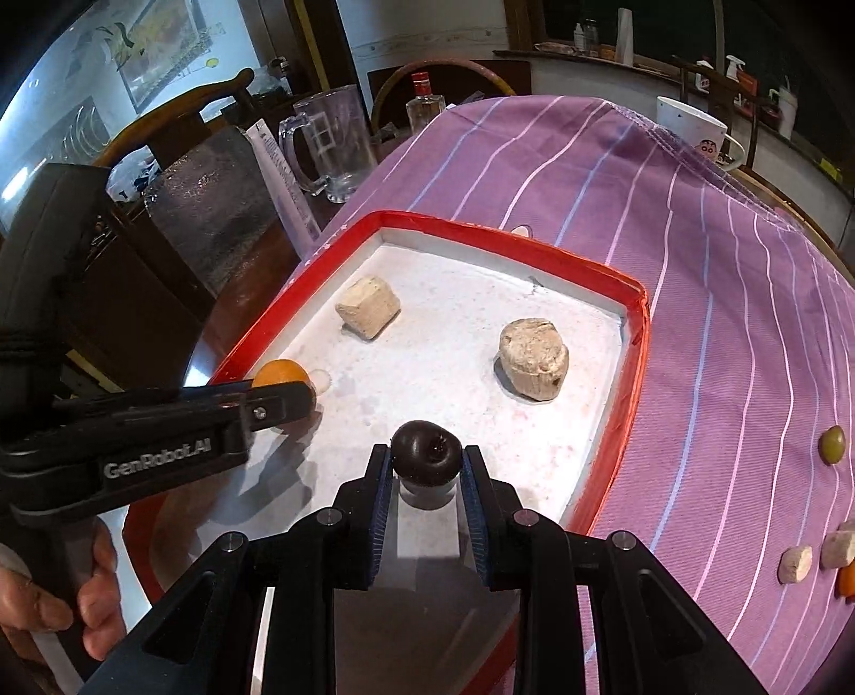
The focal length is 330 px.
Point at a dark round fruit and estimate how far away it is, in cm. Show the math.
Pixel: (426, 452)
Edge pixels: (391, 441), (460, 467)
Apparent size = √((460 - 391)² + (467 - 441)²) = 74 px
Actual size ≈ 2.6 cm
Depth = focal length × actual size / apparent size = 330 × 2.6 / 74 = 11.6 cm
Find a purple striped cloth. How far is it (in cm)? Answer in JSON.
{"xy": [701, 430], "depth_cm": 12.8}
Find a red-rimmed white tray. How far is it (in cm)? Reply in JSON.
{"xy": [426, 631], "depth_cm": 10.9}
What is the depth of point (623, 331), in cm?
16.8
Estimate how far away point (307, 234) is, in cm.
27.3
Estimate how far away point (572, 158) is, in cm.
25.6
